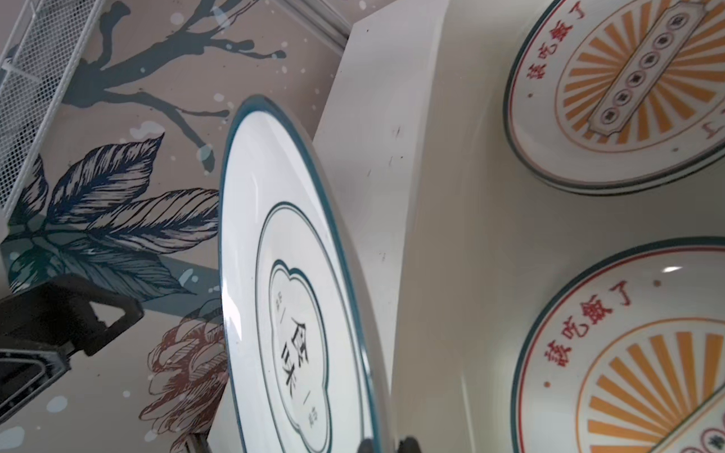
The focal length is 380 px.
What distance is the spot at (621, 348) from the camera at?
20.1 centimetres.

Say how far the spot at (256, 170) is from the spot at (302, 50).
61.8 centimetres.

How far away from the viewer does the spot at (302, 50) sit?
71.4 centimetres.

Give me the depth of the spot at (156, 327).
63.4 centimetres.

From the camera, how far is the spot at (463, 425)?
24.4 centimetres.

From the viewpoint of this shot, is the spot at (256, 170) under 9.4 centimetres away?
No.

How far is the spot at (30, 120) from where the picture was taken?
49.8 centimetres.

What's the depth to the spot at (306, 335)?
15.2 centimetres.

